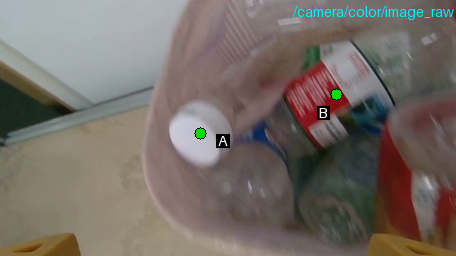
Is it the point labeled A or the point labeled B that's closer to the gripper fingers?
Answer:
the point labeled A
